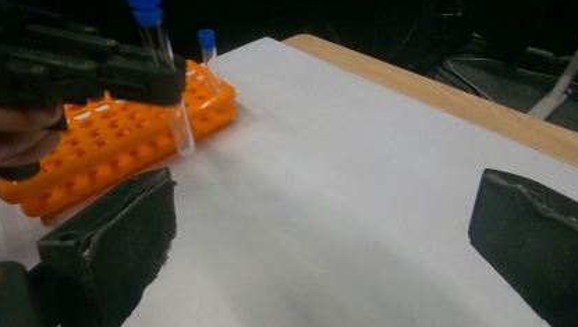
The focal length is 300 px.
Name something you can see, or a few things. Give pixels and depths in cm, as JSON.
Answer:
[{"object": "orange rack", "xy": [100, 152], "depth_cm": 29.4}, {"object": "tube", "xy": [181, 128], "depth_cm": 21.2}]

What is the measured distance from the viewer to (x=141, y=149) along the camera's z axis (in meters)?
0.33

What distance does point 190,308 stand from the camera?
0.23m

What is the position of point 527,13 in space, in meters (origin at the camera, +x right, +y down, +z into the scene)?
(1.040, -0.658, 1.305)

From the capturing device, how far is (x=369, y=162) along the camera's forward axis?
329 millimetres

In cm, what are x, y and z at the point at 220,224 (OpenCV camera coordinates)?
(-6.3, 5.7, 28.2)

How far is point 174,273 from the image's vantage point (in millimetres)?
250

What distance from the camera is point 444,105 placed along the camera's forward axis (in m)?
0.43

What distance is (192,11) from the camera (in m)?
1.11

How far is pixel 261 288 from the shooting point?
0.24m

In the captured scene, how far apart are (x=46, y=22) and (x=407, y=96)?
0.39 meters

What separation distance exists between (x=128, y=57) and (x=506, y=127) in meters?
0.43

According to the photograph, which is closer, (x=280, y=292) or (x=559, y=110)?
(x=280, y=292)

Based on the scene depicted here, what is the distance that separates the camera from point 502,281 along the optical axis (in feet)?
0.75

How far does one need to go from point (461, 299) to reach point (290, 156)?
0.21m

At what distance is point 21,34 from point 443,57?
1919 millimetres

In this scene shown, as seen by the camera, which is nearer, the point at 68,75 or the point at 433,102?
the point at 68,75

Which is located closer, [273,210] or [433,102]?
[273,210]
